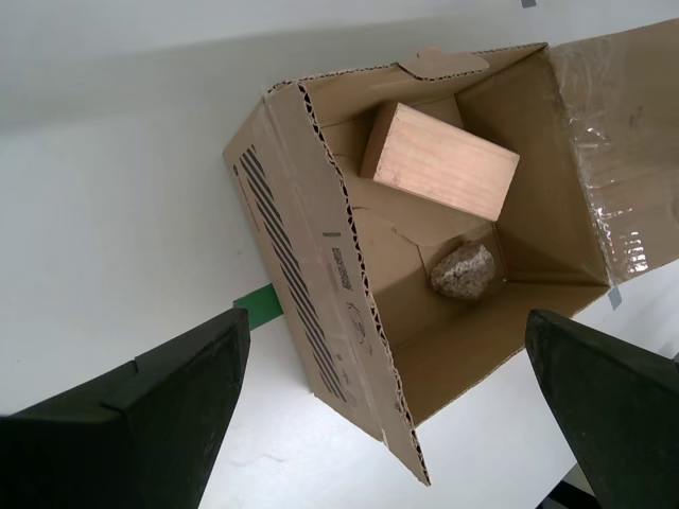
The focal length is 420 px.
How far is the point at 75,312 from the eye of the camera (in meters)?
0.256

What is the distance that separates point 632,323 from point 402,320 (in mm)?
373

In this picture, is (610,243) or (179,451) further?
(610,243)

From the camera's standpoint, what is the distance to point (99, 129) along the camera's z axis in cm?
26.3

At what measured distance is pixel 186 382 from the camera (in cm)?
7.3

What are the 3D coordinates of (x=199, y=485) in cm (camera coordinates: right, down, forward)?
(-2.9, 4.4, 8.1)

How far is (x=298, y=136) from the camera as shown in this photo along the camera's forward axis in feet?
0.535

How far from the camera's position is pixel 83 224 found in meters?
0.259

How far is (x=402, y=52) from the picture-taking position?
1.225 feet

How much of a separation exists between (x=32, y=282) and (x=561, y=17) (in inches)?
22.84

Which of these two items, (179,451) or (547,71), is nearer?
(179,451)

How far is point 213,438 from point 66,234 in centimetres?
22.8

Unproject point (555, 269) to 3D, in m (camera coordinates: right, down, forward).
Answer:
(0.187, 0.010, 0.372)

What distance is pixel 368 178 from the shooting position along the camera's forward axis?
322 mm

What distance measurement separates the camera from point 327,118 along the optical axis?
30.8 cm

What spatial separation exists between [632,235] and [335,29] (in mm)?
287

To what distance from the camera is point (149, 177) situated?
10.87 inches

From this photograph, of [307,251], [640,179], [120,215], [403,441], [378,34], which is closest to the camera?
[403,441]

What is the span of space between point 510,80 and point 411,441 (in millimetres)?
304

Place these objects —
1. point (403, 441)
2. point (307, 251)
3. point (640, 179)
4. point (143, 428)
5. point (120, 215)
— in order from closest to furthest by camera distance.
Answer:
point (143, 428) → point (403, 441) → point (307, 251) → point (120, 215) → point (640, 179)

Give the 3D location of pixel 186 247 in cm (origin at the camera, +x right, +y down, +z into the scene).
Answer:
(-11.1, -0.8, 28.6)

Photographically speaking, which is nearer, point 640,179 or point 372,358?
point 372,358

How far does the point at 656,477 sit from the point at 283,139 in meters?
0.178
